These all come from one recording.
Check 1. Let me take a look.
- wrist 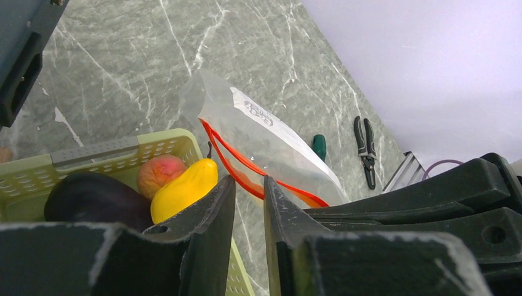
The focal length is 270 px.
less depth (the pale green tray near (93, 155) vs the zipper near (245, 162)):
The zipper.
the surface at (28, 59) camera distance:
91mm.
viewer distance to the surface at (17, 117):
315mm.
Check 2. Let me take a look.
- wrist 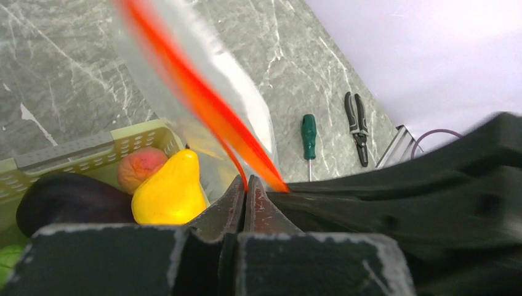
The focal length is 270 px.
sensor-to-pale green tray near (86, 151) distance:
266mm.
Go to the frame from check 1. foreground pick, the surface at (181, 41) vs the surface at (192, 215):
The surface at (192, 215).
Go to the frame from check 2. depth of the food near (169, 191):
257mm.
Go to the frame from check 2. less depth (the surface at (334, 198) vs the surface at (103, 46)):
The surface at (334, 198).
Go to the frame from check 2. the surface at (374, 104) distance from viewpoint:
660mm.
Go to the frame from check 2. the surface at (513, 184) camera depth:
69mm.
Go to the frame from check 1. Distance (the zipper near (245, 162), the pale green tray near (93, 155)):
194mm.
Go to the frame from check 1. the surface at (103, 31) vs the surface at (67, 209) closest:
The surface at (67, 209).
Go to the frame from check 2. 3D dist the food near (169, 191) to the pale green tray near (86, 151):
96mm.
